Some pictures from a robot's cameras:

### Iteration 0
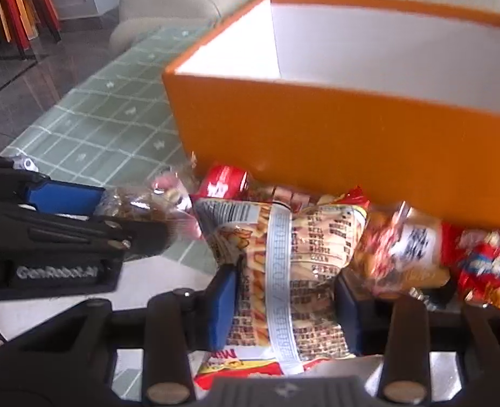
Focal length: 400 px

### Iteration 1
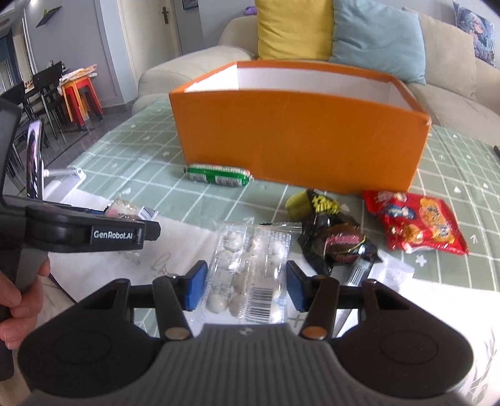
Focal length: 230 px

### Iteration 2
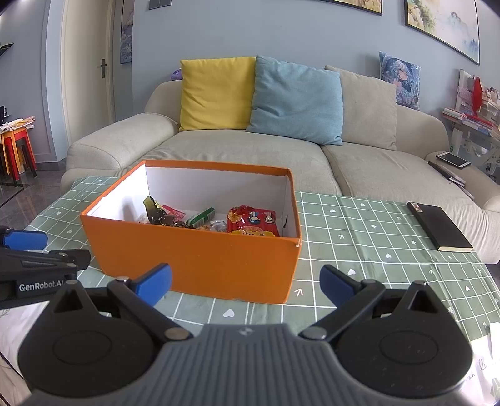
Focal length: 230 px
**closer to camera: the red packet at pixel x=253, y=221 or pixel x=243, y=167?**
The red packet at pixel x=253, y=221.

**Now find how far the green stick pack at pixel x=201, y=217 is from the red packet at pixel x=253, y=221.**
11.6 centimetres.

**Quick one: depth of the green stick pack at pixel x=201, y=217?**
42.9 centimetres.

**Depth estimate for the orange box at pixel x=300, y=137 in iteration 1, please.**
23.0 centimetres.

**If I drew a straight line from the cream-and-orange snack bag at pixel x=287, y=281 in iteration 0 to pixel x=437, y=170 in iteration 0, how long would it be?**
17.4 centimetres.

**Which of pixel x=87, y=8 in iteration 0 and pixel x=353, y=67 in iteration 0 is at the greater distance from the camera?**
Pixel x=87, y=8 in iteration 0.

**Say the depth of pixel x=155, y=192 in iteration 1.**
29.8 centimetres.

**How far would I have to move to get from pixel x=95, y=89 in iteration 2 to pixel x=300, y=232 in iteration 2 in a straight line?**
294.1 centimetres.

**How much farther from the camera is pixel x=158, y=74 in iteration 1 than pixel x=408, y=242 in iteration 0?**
46.5 centimetres.

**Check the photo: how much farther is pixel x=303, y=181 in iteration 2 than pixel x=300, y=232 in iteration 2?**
40.7 centimetres.

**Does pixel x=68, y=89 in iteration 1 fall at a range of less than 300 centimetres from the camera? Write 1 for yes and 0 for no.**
1

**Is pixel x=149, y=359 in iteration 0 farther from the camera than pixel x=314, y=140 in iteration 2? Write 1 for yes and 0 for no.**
0

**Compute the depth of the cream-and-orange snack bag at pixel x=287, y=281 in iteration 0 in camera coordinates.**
13.0 centimetres.

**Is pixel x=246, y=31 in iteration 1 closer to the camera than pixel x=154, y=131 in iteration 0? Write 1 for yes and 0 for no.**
0

